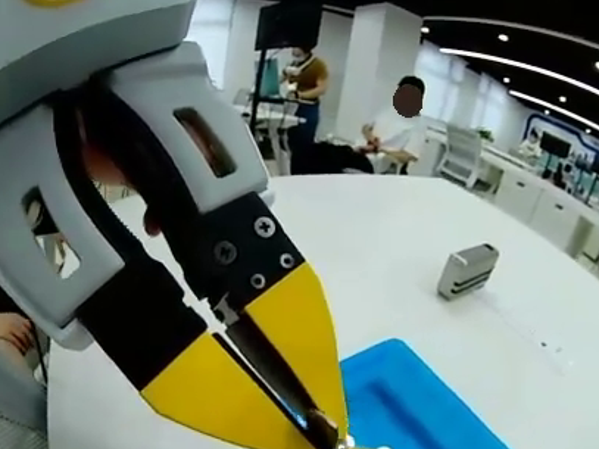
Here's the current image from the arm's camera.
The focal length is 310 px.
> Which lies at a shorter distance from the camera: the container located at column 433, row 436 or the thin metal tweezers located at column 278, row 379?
thin metal tweezers
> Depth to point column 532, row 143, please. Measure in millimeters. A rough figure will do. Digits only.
3414
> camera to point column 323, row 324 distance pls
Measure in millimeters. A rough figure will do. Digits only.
76
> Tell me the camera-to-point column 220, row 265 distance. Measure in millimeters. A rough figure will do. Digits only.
74
